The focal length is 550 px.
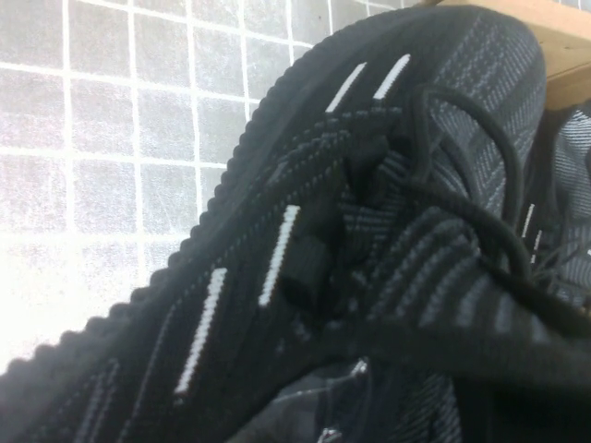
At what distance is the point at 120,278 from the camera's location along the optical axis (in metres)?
0.327

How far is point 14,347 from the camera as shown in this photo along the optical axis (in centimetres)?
29.4

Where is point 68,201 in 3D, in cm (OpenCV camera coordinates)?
(-12.4, -1.5, 31.7)

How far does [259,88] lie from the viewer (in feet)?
1.288

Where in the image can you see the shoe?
[278, 240]

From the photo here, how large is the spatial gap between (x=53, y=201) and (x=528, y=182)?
33.3 centimetres

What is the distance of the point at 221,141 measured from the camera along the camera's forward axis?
14.64 inches

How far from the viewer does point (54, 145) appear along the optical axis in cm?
31.7

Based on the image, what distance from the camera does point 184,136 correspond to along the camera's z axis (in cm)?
35.9

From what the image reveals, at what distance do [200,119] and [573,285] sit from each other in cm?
30.2

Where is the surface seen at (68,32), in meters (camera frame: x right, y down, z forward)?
(-0.128, -0.115, 0.328)

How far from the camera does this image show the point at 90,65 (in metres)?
0.333

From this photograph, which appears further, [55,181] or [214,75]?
[214,75]

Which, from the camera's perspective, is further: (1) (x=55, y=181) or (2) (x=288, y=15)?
(2) (x=288, y=15)

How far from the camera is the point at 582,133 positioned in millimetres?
419

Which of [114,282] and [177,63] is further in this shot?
[177,63]

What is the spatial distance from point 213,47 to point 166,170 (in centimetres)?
9.4

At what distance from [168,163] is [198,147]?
0.024 meters
